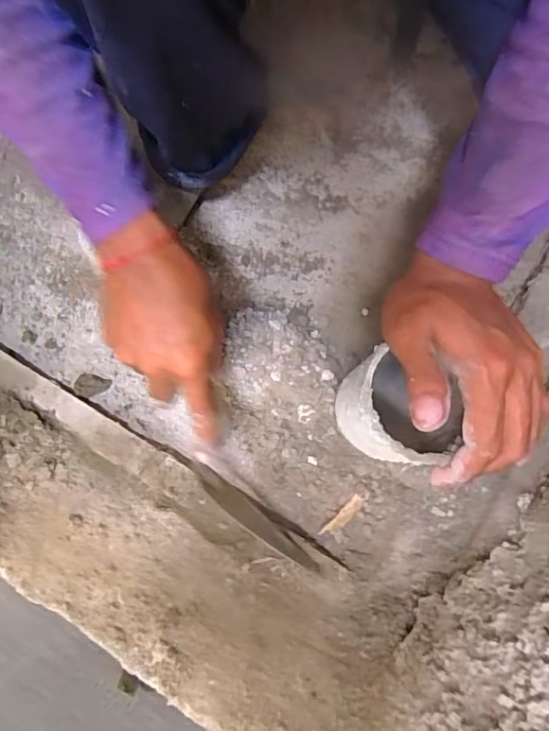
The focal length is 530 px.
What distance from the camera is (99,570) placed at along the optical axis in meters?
0.497

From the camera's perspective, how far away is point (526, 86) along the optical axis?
31.9cm

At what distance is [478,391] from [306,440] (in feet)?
0.722

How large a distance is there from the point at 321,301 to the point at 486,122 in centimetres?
25.2

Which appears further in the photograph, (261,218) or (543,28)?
(261,218)

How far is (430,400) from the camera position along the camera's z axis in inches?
11.82

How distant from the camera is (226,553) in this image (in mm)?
475

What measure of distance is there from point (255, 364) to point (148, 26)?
0.990 ft

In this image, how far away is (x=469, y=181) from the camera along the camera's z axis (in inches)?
13.36

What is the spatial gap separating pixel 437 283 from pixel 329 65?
417 mm

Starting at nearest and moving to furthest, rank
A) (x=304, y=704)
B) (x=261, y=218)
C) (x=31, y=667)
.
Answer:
(x=304, y=704) < (x=261, y=218) < (x=31, y=667)

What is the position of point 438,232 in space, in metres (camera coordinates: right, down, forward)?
(0.106, -0.087, 0.350)

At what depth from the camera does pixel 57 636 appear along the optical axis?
2151mm

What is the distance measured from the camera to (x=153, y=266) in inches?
14.44

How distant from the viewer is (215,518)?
1.582 feet

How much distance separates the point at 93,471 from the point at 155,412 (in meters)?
0.083

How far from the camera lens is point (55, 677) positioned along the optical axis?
200.7 cm

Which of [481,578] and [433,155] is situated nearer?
[481,578]

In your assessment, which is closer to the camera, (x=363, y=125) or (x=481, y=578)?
(x=481, y=578)

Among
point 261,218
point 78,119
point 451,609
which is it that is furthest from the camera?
point 261,218

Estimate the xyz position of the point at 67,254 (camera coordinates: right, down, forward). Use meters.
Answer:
(-0.230, -0.123, 0.568)

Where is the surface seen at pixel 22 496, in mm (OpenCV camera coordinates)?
(-250, 130, 509)

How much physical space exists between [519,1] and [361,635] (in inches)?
19.18
